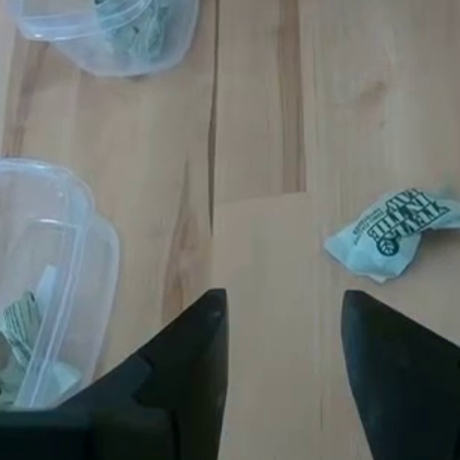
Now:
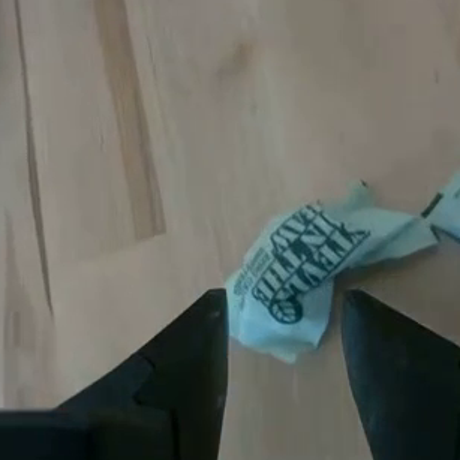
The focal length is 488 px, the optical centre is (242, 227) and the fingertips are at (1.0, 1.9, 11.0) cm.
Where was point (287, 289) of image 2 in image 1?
[393, 232]
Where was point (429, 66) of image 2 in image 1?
out of view
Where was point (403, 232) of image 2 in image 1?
out of view
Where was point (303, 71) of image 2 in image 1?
[420, 108]
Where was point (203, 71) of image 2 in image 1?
[350, 93]
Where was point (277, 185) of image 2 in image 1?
[390, 174]
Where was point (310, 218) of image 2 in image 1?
[414, 195]
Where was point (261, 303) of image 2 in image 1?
[373, 239]
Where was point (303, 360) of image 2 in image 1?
[388, 283]
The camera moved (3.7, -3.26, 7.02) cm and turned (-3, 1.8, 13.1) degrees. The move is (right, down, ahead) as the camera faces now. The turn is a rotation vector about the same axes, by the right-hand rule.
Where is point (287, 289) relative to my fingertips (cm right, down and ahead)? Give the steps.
Same point in image 1: (393, 232)
Lens distortion: small
Corrected for the turn = (393, 232) rotated by (3, -1.8, -13.1) degrees = (371, 174)
Disparity in y = 174 − 289 = -115 px
Pixels from centre = 174 − 227 = -53 px
Depth = (focal length × move down − pixels from centre × move ahead) ÷ disparity = (488 × (-3.26) − (-53) × 7.02) ÷ (-115) = (-1590.88 − (-372.06)) ÷ (-115) = -1218.82 ÷ (-115) = 10.6 cm
Right of the camera = (x − centre x) × depth ÷ focal length = (287 − 242) × 10.6 ÷ 488 = 1.0 cm
Down from the camera = (y − centre y) × depth ÷ focal length = (289 − 227) × 10.6 ÷ 488 = 1.3 cm
From the fingertips = (right, down, depth) − fingertips = (1.0, 1.3, 10.6) − (1.0, 1.9, 11.0) = (0.0, -0.6, -0.4) cm
If I closed now, would that point be between the fingertips? yes
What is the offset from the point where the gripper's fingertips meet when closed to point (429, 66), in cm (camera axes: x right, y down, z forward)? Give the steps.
Same point in image 1: out of view, so can't triangulate
Depth ≈ 12.1 cm
Right of the camera = (x − centre x) × depth ÷ focal length = (429 − 242) × 12.1 ÷ 488 = 4.6 cm
Down from the camera = (y − centre y) × depth ÷ focal length = (66 − 227) × 12.1 ÷ 488 = -4.0 cm
From the fingertips = (right, down, depth) − fingertips = (4.6, -4.0, 12.1) − (1.0, 1.9, 11.0) = (3.6, -5.9, 1.1) cm
If I closed now, would that point be between the fingertips? no
